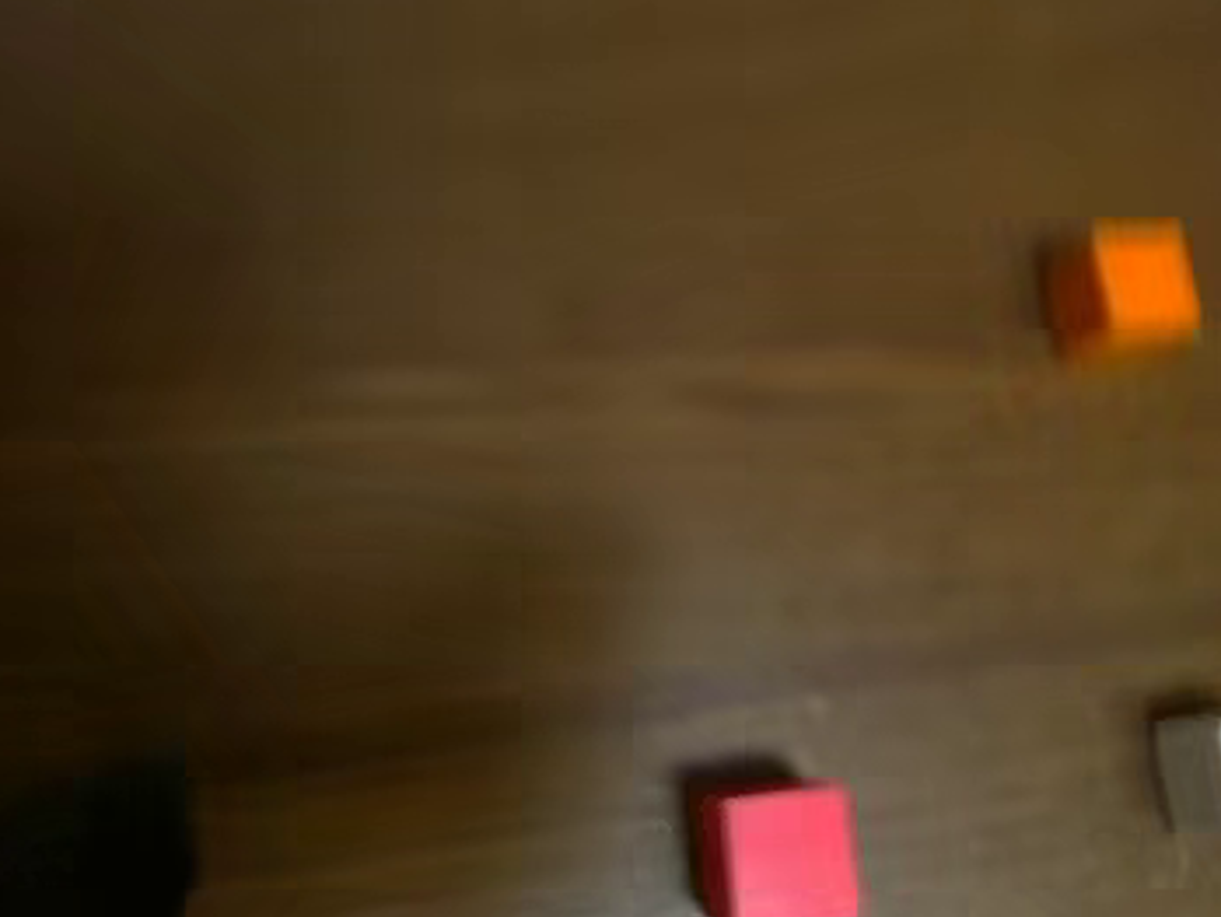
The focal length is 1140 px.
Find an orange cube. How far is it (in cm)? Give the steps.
Position in the image: (1121, 278)
Endpoints: (1047, 296), (1192, 278)
Span in pixels = √((1192 − 1047)² + (296 − 278)²) = 146 px
True span ≈ 3.7 cm
Depth = focal length × true span ÷ span in pixels = 1140 × 3.7 ÷ 146 = 28.9 cm
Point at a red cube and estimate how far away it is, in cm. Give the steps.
Position in the image: (781, 887)
Endpoints: (696, 869), (853, 852)
Span in pixels = √((853 − 696)² + (869 − 852)²) = 158 px
True span ≈ 3.3 cm
Depth = focal length × true span ÷ span in pixels = 1140 × 3.3 ÷ 158 = 23.8 cm
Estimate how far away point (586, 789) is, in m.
0.24
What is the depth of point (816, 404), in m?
0.29
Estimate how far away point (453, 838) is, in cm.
23.5
